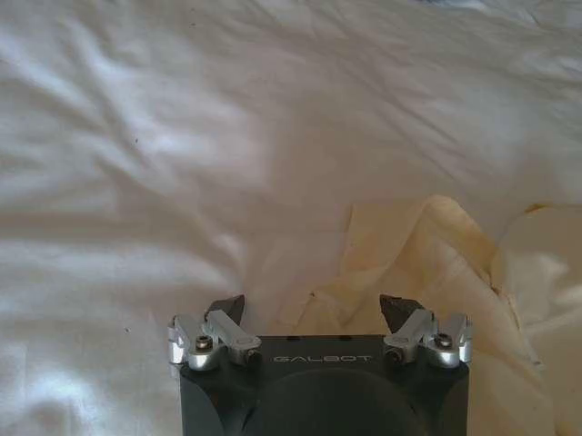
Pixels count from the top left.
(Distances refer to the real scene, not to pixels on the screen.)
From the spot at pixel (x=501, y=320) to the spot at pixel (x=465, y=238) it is 0.066 meters.
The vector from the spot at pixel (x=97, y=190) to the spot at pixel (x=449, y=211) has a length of 0.244 meters.
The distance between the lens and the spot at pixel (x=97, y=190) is 0.219 meters.
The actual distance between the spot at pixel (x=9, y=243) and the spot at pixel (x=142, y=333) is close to 0.084 meters.
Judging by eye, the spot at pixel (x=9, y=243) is 0.182 meters from the camera.
